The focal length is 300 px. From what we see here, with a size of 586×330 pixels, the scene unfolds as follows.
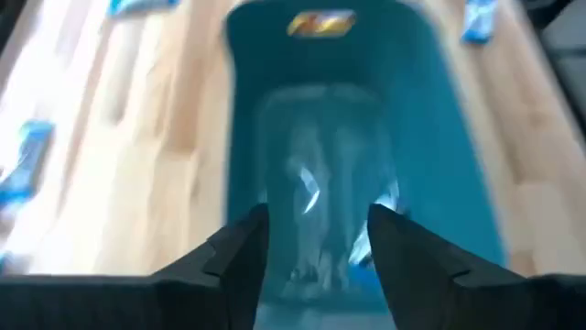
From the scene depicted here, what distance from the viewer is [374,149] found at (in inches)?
13.10

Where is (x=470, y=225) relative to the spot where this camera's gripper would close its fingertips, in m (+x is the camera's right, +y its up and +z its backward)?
(0.112, -0.021, -0.095)

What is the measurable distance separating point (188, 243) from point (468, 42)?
43.7cm

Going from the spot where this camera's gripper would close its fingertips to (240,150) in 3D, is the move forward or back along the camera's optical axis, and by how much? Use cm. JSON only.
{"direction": "forward", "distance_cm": 16.8}

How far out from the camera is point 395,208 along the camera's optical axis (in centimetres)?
30.5

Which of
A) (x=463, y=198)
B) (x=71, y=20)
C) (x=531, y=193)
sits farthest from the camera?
(x=71, y=20)

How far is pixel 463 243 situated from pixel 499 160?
17.5 cm

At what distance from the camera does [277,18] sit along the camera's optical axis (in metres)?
0.283

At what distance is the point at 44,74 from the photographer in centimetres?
38.2

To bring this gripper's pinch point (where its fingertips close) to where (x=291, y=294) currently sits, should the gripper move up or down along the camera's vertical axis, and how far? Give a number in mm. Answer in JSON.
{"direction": "down", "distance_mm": 97}

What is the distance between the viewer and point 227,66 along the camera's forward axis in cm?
38.8

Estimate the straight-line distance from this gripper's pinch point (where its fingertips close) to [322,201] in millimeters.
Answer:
204

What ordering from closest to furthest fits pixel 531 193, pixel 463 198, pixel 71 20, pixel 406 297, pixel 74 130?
pixel 406 297 → pixel 463 198 → pixel 531 193 → pixel 74 130 → pixel 71 20

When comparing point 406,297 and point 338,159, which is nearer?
point 406,297

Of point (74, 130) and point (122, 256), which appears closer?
point (122, 256)

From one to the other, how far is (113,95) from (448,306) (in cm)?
42.1

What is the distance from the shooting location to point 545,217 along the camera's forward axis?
0.307m

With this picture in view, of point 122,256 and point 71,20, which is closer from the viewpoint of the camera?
point 122,256

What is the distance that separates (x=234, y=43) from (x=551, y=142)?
0.371 m

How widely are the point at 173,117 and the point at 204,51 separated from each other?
0.108 metres

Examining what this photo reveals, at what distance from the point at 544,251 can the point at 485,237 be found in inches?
6.66

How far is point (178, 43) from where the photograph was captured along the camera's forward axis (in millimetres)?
404

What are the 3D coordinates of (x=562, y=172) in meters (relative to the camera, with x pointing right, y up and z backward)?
(0.298, -0.006, -0.327)

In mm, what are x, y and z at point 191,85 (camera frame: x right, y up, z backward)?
(-131, 104, -376)

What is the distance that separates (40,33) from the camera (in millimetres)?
410

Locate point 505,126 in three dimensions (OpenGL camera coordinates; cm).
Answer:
(25.1, 4.8, -35.0)

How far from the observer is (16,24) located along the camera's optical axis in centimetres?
41.6
